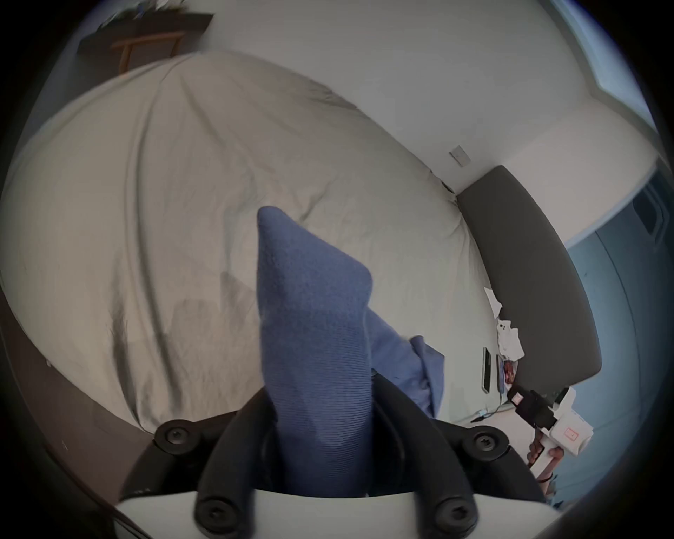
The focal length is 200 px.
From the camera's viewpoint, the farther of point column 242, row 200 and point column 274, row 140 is point column 274, row 140.
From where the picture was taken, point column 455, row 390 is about 14.8 inches away.
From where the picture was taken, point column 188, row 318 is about 6.9 inches away.
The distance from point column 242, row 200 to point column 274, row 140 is 8.8 inches.
